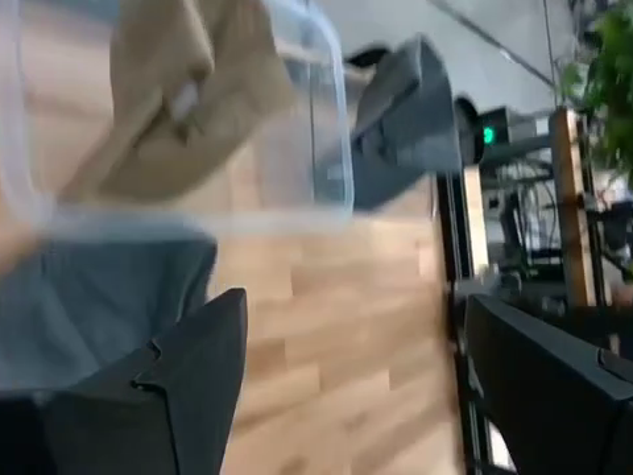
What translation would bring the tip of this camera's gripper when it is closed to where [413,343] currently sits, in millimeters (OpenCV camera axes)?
(143, 152, 577)

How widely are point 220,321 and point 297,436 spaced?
47.0 cm

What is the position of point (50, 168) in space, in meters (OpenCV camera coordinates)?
(-0.215, -0.056, 0.352)

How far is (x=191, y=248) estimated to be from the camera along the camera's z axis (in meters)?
0.38

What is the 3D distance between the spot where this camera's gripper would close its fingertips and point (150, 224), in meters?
0.19

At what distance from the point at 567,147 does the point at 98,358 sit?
1836 millimetres

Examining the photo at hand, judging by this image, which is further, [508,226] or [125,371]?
[508,226]

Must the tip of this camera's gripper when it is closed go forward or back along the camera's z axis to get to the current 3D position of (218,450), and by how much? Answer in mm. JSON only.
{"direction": "back", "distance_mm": 26}

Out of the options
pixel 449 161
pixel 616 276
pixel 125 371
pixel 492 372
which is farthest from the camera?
pixel 616 276

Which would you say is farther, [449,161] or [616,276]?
[616,276]

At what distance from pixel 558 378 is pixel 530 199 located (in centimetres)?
244.6

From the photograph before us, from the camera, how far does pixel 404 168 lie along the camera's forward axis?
553mm

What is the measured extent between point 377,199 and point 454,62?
246.5 centimetres

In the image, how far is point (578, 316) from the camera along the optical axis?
638 millimetres

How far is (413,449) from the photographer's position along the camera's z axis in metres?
0.66

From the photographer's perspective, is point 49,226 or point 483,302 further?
point 49,226

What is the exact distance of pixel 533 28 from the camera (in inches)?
149.22

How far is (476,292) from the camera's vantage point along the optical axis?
79.6 centimetres

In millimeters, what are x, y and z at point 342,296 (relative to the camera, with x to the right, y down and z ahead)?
(35, 80, 579)

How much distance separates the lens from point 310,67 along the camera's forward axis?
40.2cm

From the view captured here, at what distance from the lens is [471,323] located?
10.4 centimetres

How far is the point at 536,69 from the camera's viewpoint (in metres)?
3.72

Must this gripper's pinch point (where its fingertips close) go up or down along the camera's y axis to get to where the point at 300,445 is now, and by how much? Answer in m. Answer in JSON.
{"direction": "down", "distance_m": 0.226}

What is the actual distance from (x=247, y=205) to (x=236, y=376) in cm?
40.0

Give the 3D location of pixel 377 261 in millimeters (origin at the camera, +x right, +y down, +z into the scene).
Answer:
(93, 37, 641)

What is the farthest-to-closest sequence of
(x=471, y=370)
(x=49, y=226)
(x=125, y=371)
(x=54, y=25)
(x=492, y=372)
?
(x=471, y=370) → (x=54, y=25) → (x=49, y=226) → (x=492, y=372) → (x=125, y=371)

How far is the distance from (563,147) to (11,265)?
1872 millimetres
